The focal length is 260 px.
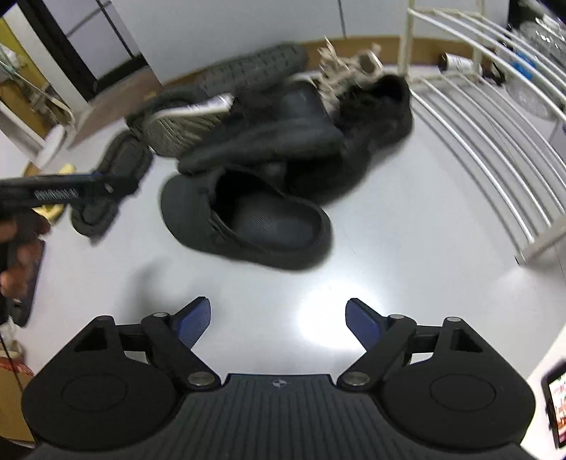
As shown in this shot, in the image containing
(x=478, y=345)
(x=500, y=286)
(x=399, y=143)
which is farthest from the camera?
(x=399, y=143)

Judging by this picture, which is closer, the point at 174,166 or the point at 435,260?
the point at 435,260

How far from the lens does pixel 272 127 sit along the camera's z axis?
31.0 centimetres

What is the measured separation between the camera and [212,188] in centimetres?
32.5

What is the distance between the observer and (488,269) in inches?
11.56

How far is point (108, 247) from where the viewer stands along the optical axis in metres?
0.469

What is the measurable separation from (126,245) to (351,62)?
22.00 inches

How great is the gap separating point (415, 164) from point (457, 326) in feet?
1.307

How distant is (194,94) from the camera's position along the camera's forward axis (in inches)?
19.32

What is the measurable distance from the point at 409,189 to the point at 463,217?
10.2 centimetres

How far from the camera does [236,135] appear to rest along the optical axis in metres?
0.327

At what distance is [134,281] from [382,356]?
17.84 inches

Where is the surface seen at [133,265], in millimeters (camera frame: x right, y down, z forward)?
(-269, 47, 431)

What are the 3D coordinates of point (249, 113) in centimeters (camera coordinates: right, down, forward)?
(-3.9, -16.6, 31.7)

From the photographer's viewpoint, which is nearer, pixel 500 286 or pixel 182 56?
pixel 500 286

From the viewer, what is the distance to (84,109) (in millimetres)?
956

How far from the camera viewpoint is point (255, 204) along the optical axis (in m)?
0.348

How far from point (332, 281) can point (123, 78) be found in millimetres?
1306

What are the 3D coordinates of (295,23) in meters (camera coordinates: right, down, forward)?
(0.037, -0.487, 0.444)

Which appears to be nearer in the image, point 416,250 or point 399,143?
point 416,250

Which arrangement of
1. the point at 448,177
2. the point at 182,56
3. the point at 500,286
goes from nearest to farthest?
the point at 500,286, the point at 448,177, the point at 182,56

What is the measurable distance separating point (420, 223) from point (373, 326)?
1.014 feet

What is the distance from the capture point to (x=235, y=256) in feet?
1.218
